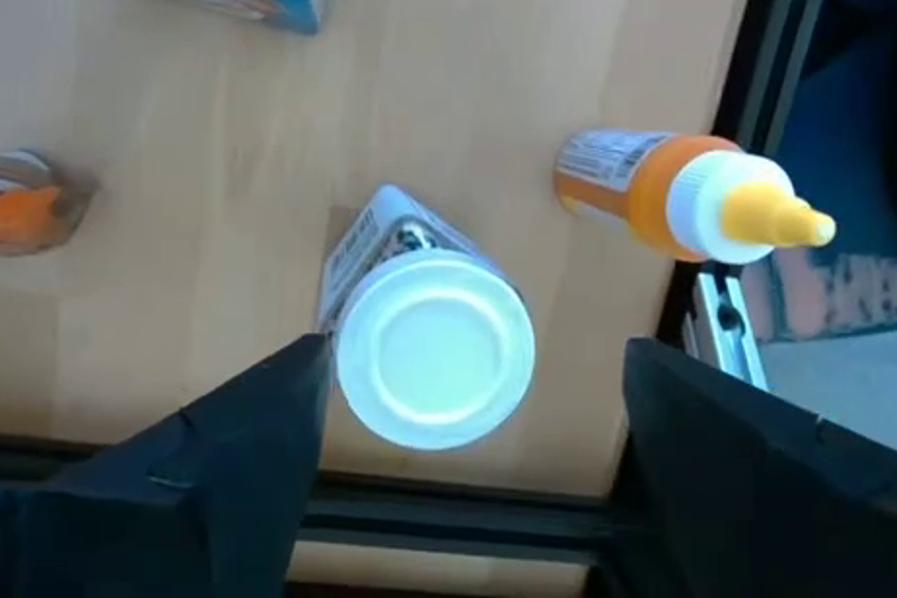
<question>From the camera's view, which of right or left makes the statement 'the orange squeeze bottle seen at (674, 207) lies to the ___ of the white-capped jar seen at (430, 349)' untrue?</question>
<answer>left</answer>
<question>The gripper is over the white-capped jar seen at (430, 349) and must go to the orange squeeze bottle seen at (674, 207). Which way across the image should it move, right or left?</question>
<answer>right</answer>
<question>When a scanner sweeps this picture from top to bottom, does it reach the orange squeeze bottle seen at (674, 207) earlier than the white-capped jar seen at (430, 349)?</question>
<answer>yes</answer>
